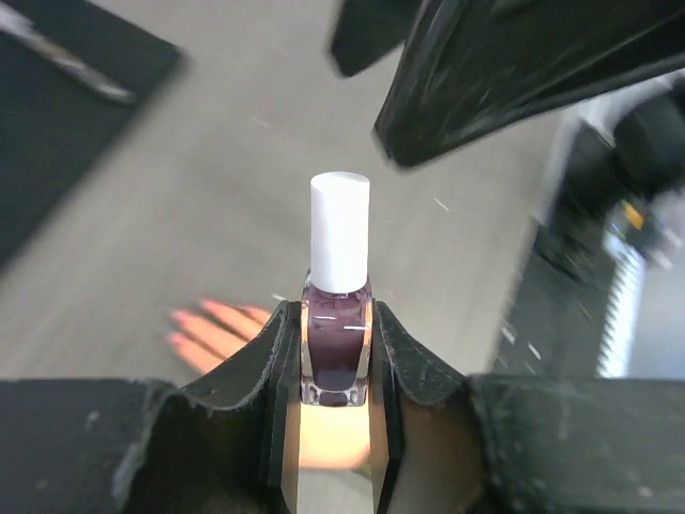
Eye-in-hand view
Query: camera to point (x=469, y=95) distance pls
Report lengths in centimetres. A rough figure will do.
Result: 9 cm
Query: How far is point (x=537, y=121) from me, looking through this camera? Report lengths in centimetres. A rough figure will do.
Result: 49 cm
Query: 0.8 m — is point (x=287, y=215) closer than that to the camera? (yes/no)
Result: Yes
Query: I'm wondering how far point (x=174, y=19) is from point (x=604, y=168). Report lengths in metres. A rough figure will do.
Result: 0.45 m
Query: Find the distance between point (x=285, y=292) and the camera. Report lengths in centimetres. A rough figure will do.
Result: 35 cm
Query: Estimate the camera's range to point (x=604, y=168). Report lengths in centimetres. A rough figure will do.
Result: 41 cm
